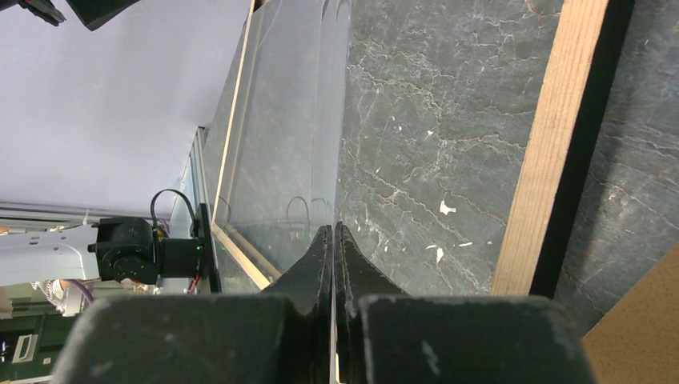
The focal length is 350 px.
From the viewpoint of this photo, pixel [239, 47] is 556mm away.
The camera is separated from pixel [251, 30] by 510mm.
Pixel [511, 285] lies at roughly 133mm from the camera.
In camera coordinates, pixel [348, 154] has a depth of 268mm.
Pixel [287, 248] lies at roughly 334mm from the camera.
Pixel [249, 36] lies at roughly 517mm from the camera.
